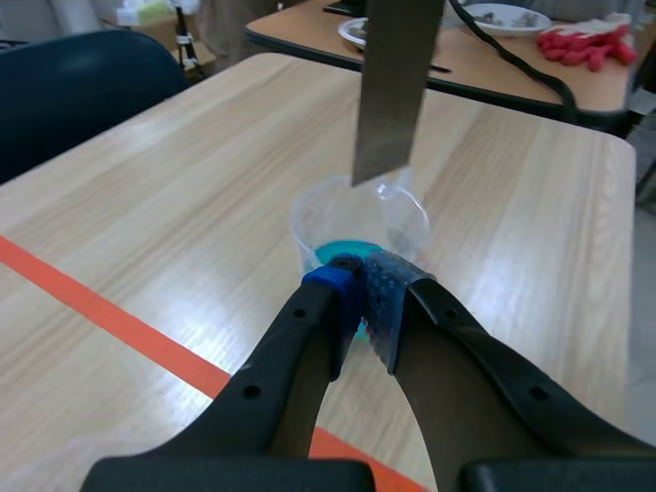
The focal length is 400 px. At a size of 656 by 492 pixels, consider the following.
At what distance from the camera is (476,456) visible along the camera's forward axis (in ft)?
0.22

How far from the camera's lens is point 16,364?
291 mm

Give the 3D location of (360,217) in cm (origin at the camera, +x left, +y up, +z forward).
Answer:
(-2.4, 2.9, 32.9)

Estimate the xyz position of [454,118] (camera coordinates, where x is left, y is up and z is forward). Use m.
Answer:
(-0.172, 0.189, 0.559)

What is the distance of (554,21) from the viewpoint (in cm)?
89.3

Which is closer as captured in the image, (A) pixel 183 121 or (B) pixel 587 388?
(B) pixel 587 388

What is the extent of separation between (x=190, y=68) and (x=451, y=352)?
215.9cm

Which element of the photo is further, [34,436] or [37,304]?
[37,304]

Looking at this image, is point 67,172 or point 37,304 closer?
point 37,304

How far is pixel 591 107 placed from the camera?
22.79 inches

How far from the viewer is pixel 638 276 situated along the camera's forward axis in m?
1.36

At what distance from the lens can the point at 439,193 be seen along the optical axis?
43.7cm

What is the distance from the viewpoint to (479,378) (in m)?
0.07

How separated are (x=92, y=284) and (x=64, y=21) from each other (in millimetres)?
2290

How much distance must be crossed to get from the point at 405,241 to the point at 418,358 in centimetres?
21.4

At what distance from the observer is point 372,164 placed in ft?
0.76

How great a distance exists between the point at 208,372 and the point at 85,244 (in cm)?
19.5
